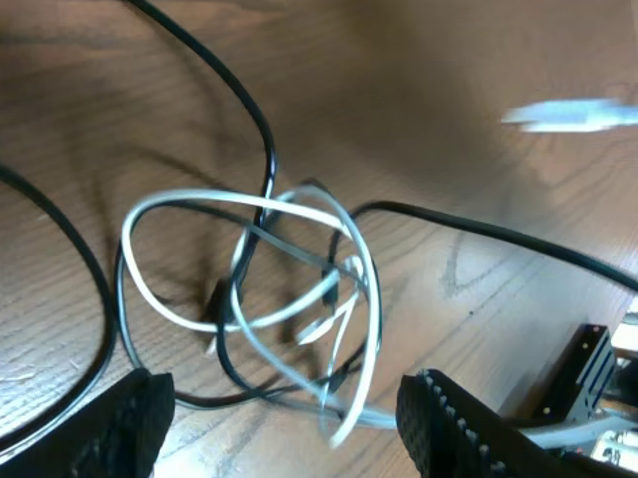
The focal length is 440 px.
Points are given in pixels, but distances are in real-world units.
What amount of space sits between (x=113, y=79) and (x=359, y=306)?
186 millimetres

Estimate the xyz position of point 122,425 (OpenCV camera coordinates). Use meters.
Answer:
(-0.036, 0.034, 0.077)

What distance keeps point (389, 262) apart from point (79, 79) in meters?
0.208

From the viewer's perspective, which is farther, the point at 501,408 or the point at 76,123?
the point at 501,408

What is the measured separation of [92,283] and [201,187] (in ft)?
0.216

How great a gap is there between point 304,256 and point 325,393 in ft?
0.270

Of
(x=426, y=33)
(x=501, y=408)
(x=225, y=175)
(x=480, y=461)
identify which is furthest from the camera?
(x=501, y=408)

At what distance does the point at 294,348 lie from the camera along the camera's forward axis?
24.5cm

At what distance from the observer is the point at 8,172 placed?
0.156 m

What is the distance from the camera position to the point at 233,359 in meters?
0.219

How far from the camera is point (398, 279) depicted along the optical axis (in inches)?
11.99

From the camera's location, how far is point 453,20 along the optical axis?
35.4 centimetres

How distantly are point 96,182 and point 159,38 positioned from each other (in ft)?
0.241

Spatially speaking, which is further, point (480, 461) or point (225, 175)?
point (225, 175)

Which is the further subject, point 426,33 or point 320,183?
point 426,33

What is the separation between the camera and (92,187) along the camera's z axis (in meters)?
0.176

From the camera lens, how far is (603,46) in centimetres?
58.1

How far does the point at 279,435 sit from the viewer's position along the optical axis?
0.237 meters

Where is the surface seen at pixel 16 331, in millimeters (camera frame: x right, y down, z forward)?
(-114, 35, 157)

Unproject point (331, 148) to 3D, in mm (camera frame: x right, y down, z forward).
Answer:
(7, -54, 265)

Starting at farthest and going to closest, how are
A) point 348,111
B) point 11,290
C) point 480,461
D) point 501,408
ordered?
1. point 501,408
2. point 348,111
3. point 11,290
4. point 480,461

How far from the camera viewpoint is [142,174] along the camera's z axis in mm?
190

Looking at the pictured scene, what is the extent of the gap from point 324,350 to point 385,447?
0.296ft
